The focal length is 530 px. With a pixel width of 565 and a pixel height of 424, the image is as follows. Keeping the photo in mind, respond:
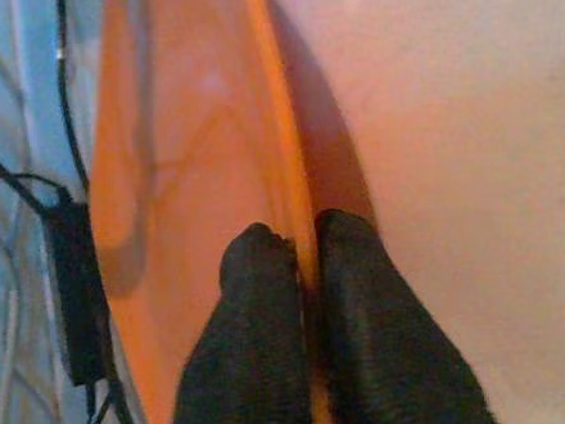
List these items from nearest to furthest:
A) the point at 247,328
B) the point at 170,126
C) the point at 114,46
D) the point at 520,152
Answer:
the point at 247,328
the point at 520,152
the point at 170,126
the point at 114,46

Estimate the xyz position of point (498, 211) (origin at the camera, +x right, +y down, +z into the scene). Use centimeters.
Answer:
(3.8, 0.0, 9.1)

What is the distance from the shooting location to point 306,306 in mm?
81

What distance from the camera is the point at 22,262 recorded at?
0.389m

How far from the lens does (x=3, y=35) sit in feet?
1.175

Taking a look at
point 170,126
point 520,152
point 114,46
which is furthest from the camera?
point 114,46

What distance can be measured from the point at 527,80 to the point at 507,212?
0.022 metres

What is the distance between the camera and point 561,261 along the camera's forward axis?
0.086m

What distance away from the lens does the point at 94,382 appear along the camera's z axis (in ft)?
1.245

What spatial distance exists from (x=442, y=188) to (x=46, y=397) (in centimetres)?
42.5

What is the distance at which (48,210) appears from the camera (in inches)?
13.74

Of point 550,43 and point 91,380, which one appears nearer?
point 550,43

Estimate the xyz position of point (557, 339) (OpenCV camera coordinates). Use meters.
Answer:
(0.046, 0.022, 0.089)

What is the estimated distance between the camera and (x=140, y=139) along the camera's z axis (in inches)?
8.34

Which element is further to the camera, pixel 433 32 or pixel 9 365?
pixel 9 365

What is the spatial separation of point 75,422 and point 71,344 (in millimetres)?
102

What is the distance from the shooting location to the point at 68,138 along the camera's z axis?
0.363 metres

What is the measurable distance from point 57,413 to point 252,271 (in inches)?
16.80

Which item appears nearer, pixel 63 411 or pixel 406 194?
pixel 406 194

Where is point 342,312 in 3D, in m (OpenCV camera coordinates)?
(0.008, 0.014, 0.070)

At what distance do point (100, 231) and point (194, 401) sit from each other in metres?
0.237

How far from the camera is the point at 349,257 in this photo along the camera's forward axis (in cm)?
7.7

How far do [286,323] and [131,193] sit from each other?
0.184m
